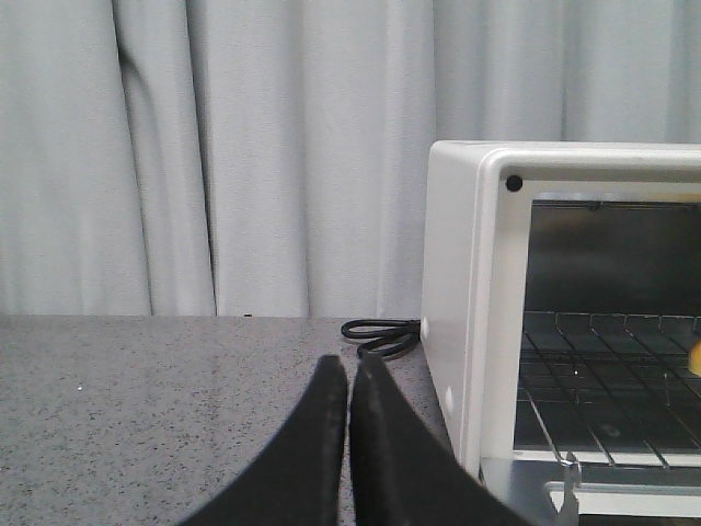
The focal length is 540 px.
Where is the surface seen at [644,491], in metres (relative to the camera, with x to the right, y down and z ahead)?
(0.142, 0.122, 0.265)

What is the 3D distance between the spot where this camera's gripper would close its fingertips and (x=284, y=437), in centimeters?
3.9

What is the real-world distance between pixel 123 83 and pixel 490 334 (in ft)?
1.613

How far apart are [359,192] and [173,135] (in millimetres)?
210

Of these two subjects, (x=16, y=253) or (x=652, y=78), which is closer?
(x=652, y=78)

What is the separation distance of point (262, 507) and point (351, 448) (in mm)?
46

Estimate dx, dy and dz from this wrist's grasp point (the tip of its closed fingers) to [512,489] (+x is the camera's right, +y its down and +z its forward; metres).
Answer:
(0.079, 0.088, 0.149)

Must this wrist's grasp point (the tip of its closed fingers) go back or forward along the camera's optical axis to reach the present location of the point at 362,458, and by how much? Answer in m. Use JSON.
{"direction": "back", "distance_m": 0.029}

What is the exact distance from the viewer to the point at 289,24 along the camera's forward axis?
56.9 centimetres

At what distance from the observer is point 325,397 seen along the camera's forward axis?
0.091 m

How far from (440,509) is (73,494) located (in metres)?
0.333

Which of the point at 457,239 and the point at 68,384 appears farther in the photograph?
the point at 68,384

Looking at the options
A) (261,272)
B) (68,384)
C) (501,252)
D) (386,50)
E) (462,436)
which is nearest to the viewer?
(501,252)

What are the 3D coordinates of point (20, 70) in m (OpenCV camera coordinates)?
(-0.347, -0.179, 0.572)

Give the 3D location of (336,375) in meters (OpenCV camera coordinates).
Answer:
(-0.003, 0.024, 0.099)

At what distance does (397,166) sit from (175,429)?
33.5 centimetres

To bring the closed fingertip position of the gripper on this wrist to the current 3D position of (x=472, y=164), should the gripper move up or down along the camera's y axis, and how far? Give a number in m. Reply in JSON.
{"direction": "up", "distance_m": 0.071}

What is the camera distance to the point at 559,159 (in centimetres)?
24.3

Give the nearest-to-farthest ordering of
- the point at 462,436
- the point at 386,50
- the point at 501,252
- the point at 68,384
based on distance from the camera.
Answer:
the point at 501,252 → the point at 462,436 → the point at 68,384 → the point at 386,50

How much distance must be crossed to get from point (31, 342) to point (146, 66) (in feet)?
1.000

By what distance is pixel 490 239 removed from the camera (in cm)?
25.7

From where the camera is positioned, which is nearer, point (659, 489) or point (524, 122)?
point (659, 489)

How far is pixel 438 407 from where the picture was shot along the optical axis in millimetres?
424

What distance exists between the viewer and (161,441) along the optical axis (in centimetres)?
37.6

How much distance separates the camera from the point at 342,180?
0.615 metres

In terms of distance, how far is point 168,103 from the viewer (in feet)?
1.867

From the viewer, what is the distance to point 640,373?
41.8cm
